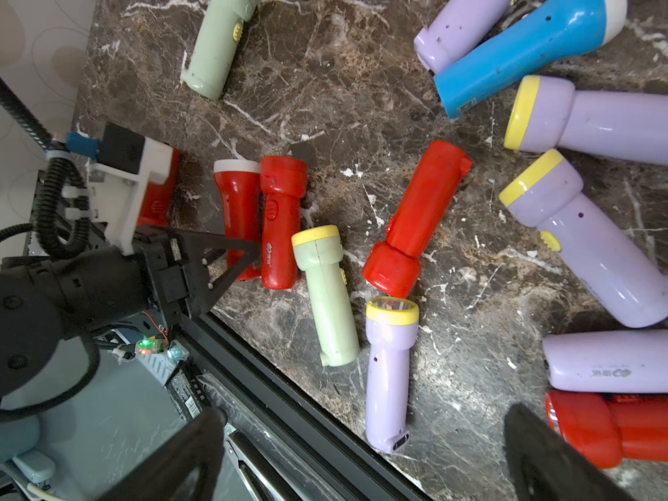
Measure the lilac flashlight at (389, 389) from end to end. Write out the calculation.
Physical size ≈ 12.8 cm
Edges: (388, 453), (392, 297)
Size in pixels = sqrt((392 - 388)^2 + (453 - 297)^2) = 156 px
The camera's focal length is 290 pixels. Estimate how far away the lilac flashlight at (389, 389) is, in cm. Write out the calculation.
Depth = focal length * physical size / size in pixels = 290 * 12.8 / 156 = 23.8 cm
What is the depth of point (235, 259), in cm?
29.4
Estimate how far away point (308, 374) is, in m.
0.316
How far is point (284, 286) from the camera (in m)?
0.287
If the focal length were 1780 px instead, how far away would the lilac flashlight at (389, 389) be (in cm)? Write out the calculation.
Depth = focal length * physical size / size in pixels = 1780 * 12.8 / 156 = 146.1 cm
